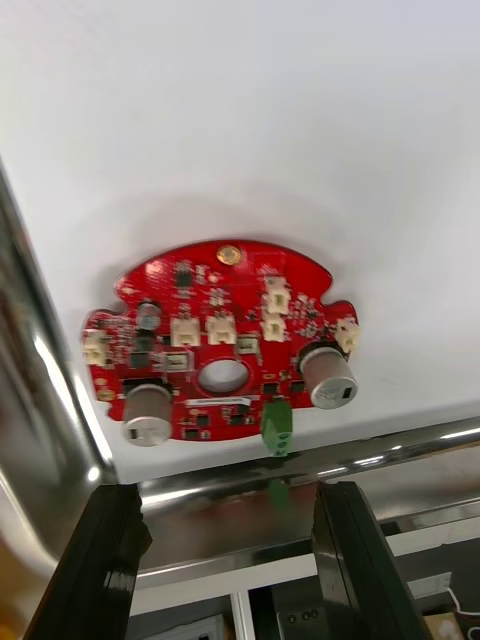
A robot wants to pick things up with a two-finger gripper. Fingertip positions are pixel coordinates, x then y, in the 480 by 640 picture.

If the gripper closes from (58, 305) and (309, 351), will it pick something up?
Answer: No

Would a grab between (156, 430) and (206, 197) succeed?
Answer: Yes

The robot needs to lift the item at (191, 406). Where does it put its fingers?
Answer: [[174, 428], [218, 201]]

